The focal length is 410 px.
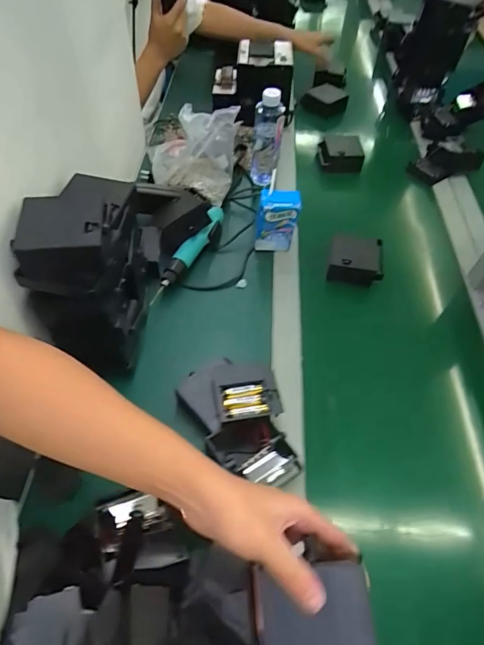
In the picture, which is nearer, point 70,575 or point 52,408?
point 52,408

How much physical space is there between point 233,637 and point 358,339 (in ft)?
2.79

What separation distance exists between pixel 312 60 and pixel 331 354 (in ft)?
2.72

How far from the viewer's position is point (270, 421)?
53.5cm

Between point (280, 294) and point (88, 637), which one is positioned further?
point (280, 294)

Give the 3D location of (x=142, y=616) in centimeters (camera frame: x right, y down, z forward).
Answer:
(-9.3, 27.5, 38.9)

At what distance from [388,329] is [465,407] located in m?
0.31

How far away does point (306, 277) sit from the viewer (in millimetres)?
1077

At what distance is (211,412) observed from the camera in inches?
20.92

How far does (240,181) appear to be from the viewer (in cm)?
90.3

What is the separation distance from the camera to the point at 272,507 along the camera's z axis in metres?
0.32

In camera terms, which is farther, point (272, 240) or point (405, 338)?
point (405, 338)

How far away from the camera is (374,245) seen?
30.25 inches

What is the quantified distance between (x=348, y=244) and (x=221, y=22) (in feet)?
2.93

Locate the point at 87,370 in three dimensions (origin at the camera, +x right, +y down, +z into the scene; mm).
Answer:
(-136, 42, 363)

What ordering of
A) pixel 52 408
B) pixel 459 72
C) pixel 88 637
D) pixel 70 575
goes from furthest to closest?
1. pixel 459 72
2. pixel 70 575
3. pixel 88 637
4. pixel 52 408

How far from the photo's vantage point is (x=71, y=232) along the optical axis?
426 millimetres

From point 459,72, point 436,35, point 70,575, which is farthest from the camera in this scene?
point 459,72

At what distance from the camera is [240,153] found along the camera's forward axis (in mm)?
939

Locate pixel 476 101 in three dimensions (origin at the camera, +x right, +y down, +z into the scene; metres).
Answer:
(0.581, -0.548, 1.027)

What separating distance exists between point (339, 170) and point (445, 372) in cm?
58.7

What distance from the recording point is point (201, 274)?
731mm

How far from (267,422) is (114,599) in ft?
0.81
